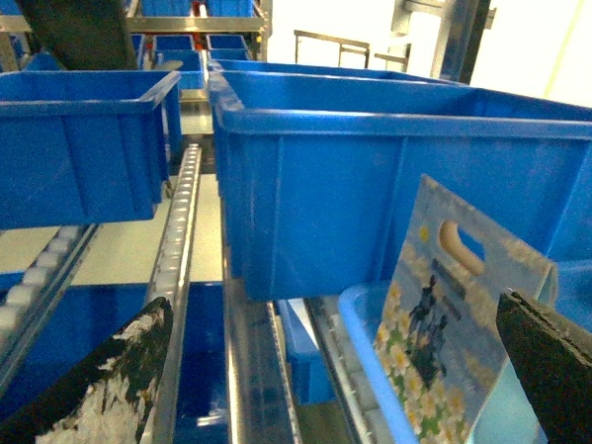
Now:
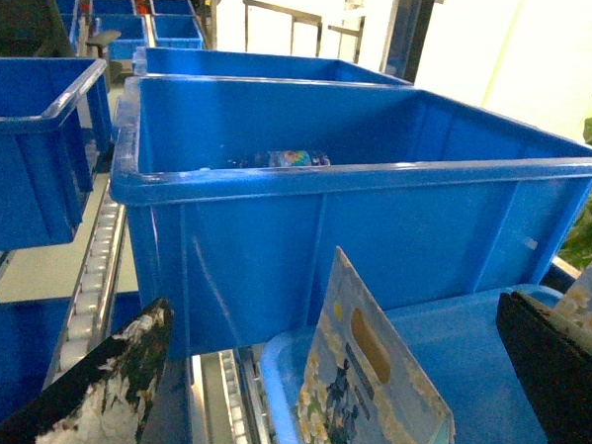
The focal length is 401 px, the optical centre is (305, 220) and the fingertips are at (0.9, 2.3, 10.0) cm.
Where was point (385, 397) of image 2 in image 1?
[479, 288]
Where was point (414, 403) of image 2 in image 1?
[514, 275]
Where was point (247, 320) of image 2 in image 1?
[326, 266]
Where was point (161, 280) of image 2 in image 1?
[256, 211]
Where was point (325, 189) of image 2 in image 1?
[406, 132]
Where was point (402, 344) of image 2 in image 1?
[498, 227]
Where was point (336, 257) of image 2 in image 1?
[422, 183]
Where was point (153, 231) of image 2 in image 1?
[254, 160]
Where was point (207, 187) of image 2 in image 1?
[303, 120]
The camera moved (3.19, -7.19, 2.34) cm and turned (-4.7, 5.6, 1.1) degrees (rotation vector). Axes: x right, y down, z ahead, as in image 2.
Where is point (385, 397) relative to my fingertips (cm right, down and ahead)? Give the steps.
Same point in image 1: (479, 288)
Lens distortion: small
With the camera's turn undone = (479, 288) rotated by (4.7, -5.6, -1.1) degrees = (434, 250)
Disparity in y = 250 − 397 = -147 px
Pixels from centre = 250 − 220 = 30 px
Depth = (focal length × move down − pixels from centre × move ahead) / disparity = (401 × (-7.19) − 30 × 2.34) / (-147) = (-2883.19 − 70.2) / (-147) = -2953.39 / (-147) = 20.1 cm
Right of the camera = (x − centre x) × depth / focal length = (385 − 305) × 20.1 / 401 = 4.0 cm
Down from the camera = (y − centre y) × depth / focal length = (397 − 220) × 20.1 / 401 = 8.9 cm
Offset = (right, down, depth) − fingertips = (4.0, 8.9, 20.1) − (0.9, 2.3, 10.0) = (3.1, 6.6, 10.1) cm
Between the fingers? no
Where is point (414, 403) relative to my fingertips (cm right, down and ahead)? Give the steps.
Same point in image 1: (514, 275)
Lens distortion: small
With the camera's turn undone = (514, 275) rotated by (4.7, -5.6, -1.1) degrees = (466, 237)
Disparity in y = 237 − 403 = -166 px
Pixels from centre = 237 − 220 = 17 px
Depth = (focal length × move down − pixels from centre × move ahead) / disparity = (401 × (-7.19) − 17 × 2.34) / (-166) = (-2883.19 − 39.78) / (-166) = -2922.97 / (-166) = 17.6 cm
Right of the camera = (x − centre x) × depth / focal length = (414 − 305) × 17.6 / 401 = 4.8 cm
Down from the camera = (y − centre y) × depth / focal length = (403 − 220) × 17.6 / 401 = 8.0 cm
Offset = (right, down, depth) − fingertips = (4.8, 8.0, 17.6) − (0.9, 2.3, 10.0) = (3.9, 5.7, 7.6) cm
Between the fingers? no
